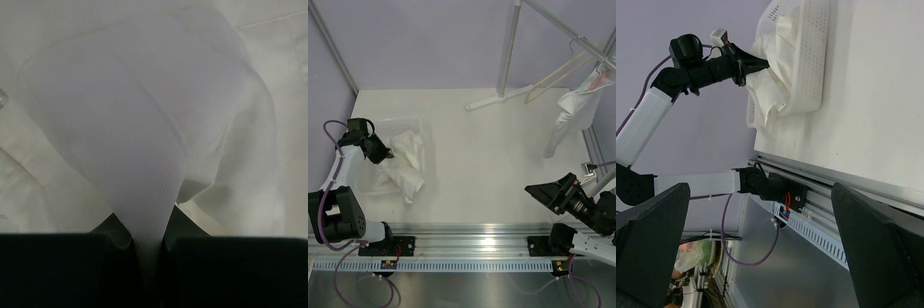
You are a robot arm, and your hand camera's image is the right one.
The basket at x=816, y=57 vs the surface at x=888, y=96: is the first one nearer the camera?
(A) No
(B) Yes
(A)
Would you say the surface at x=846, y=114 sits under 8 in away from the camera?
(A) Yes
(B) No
(B)
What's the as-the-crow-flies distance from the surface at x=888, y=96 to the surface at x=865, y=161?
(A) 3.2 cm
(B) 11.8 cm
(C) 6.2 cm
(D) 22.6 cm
(B)
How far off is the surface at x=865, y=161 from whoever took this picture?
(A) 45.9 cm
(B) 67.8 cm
(A)
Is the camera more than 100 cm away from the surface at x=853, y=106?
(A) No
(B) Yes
(A)
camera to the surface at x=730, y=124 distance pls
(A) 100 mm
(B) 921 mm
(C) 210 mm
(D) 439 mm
(B)
